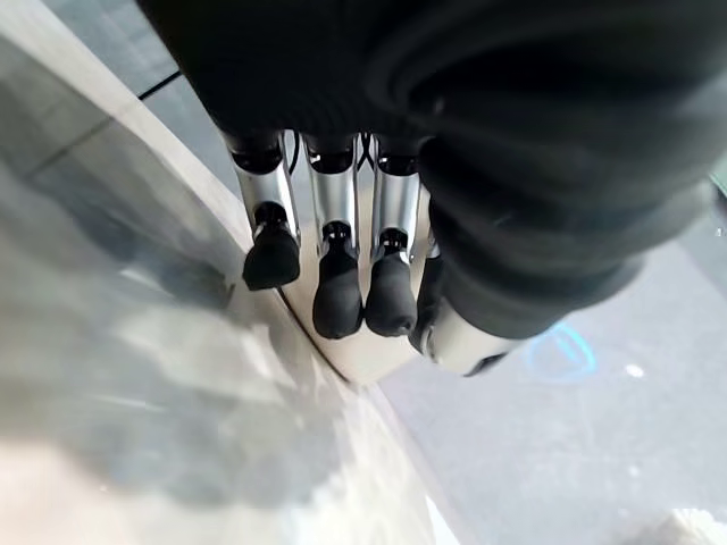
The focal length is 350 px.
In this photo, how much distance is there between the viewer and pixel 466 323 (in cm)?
9.6

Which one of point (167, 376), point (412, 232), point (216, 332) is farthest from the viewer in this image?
point (412, 232)

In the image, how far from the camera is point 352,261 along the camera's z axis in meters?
0.15

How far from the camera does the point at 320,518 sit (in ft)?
0.28

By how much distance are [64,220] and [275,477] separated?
2.58 inches

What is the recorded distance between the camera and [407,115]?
0.209 ft

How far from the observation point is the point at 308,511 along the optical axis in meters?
0.08

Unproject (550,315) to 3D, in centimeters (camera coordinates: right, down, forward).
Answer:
(4.0, 0.5, 8.0)

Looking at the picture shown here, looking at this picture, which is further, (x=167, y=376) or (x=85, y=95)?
(x=85, y=95)

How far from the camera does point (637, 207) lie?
0.05 metres

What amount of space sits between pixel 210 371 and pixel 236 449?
1.8cm

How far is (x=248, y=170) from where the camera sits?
0.12 meters

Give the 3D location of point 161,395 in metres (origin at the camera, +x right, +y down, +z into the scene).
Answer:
(-0.036, 0.018, 0.062)

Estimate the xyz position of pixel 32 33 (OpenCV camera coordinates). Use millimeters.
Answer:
(-100, -76, 101)

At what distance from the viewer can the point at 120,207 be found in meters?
0.09

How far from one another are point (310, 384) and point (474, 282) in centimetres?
8.9

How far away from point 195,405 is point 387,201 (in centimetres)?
9.2

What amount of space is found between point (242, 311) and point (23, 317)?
0.08 m

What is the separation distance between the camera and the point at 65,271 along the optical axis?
5.8 centimetres

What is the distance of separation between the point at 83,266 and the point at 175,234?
50 millimetres

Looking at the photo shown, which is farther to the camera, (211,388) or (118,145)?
(118,145)

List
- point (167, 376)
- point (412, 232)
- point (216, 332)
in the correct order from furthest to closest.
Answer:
point (412, 232) → point (216, 332) → point (167, 376)
